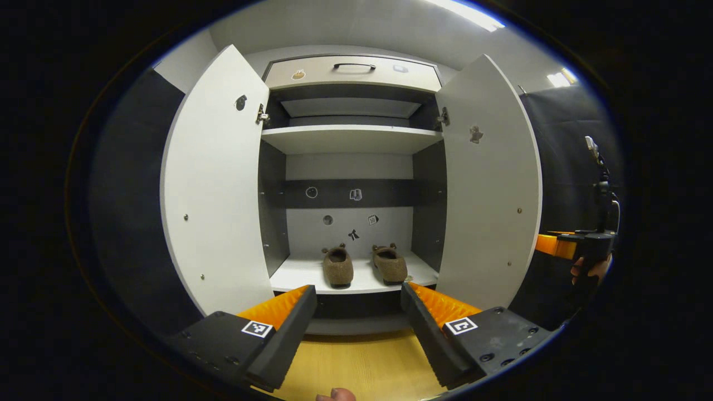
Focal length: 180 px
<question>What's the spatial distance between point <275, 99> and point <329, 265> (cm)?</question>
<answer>about 57.6 cm</answer>
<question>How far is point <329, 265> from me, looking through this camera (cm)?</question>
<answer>about 42.6 cm</answer>
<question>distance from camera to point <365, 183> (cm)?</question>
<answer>about 67.7 cm</answer>
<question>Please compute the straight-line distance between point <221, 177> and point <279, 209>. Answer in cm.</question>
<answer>about 35.2 cm</answer>
